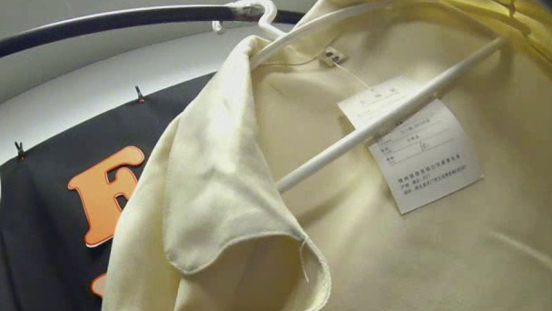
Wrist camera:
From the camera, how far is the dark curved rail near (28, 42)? About 0.142 m from the camera.
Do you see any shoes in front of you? No, there are no shoes in view.
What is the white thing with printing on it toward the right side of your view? A paper tag
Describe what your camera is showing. A pale yellow garment with a printed tag hangs on a white hanger, with a dark surface bearing an orange letter behind it on the left.
